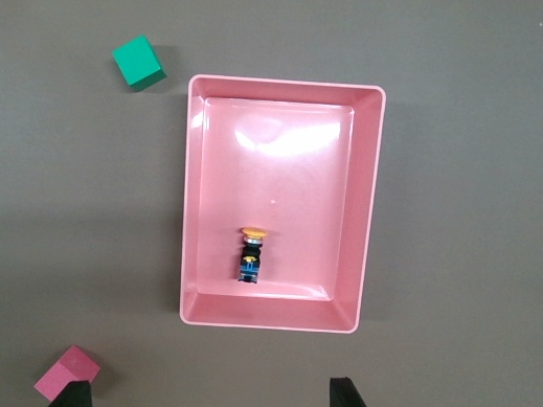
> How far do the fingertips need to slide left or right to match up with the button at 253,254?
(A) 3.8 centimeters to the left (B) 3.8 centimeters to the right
B
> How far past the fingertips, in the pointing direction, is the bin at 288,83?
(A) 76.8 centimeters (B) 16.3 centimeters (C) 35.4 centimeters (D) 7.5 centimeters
C
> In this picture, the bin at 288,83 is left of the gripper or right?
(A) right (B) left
A
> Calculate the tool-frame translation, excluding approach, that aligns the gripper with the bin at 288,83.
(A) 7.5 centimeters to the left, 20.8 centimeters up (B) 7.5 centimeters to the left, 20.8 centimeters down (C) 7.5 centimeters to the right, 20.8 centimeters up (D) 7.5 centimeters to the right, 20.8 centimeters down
C
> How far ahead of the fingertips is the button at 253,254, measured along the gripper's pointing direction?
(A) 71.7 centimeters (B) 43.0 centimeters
B
